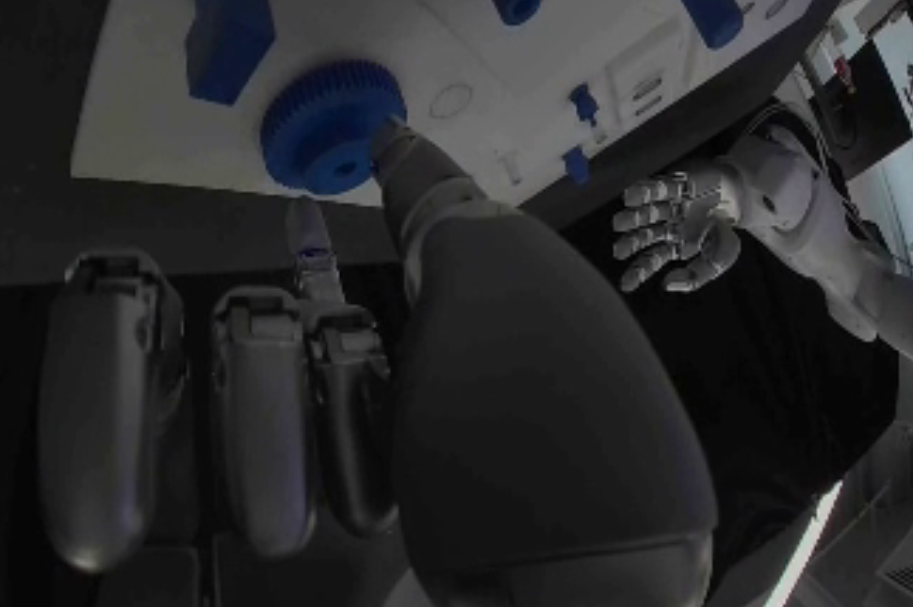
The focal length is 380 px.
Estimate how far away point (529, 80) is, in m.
0.166
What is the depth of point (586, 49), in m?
0.179
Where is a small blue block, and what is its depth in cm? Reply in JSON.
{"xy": [227, 26], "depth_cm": 6.9}
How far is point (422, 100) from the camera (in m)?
0.169
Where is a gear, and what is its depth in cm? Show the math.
Position in the image: (332, 125)
Edges: (290, 187), (368, 59)
Size in the image = √((368 - 290)² + (187 - 59)²) = 150 px
True size ≈ 5.3 cm
Distance from the camera = focal length · true size / size in the image = 380 · 5.3 / 150 = 13.4 cm
